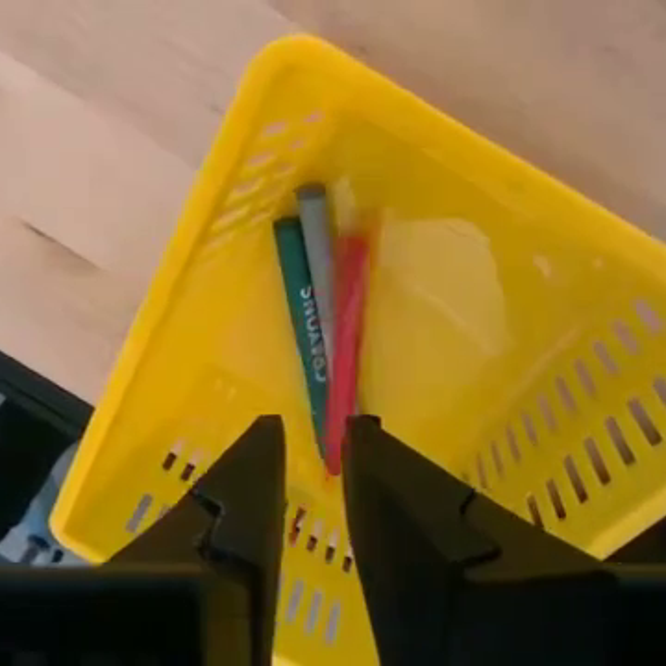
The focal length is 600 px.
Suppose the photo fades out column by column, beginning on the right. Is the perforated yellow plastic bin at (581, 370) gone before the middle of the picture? Yes
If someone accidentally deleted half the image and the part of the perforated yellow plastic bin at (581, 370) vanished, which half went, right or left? Right
